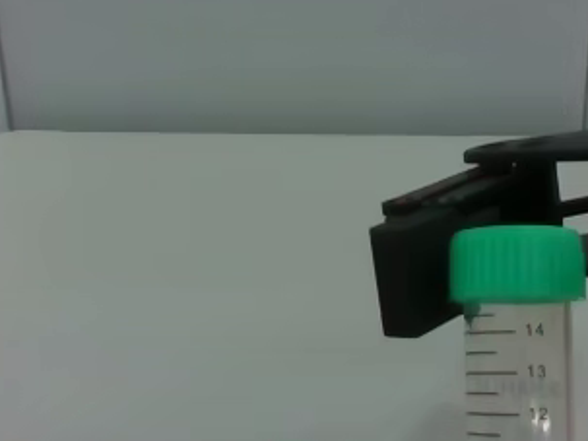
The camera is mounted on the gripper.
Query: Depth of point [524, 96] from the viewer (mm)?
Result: 776 mm.
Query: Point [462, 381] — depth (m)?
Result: 0.516 m.
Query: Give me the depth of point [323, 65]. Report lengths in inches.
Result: 30.7 in.
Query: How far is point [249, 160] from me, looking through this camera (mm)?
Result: 745 mm.
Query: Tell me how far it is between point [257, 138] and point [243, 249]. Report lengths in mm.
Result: 161 mm.
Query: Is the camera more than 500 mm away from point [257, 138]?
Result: Yes.
